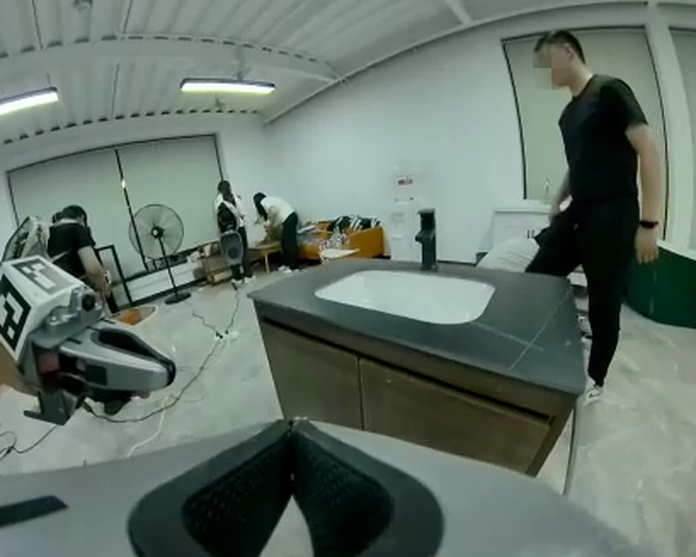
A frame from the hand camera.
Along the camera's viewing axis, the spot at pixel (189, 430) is 3.6 ft out.
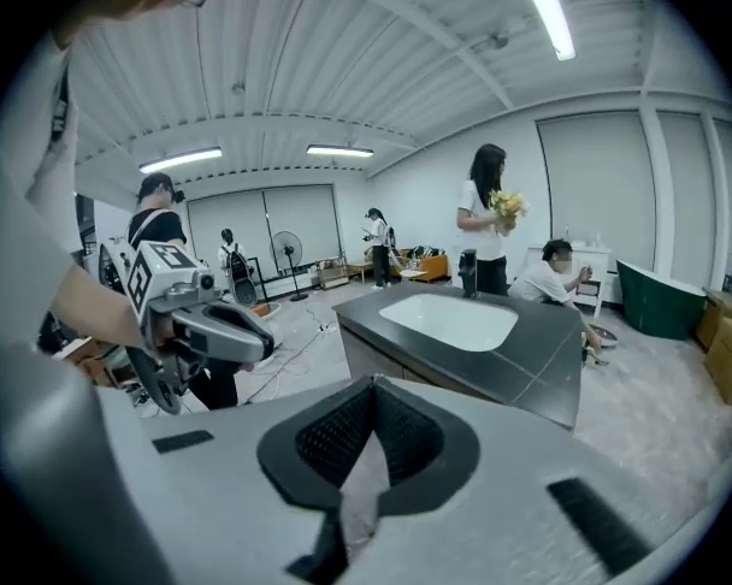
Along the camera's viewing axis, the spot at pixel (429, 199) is 11.1 ft out.
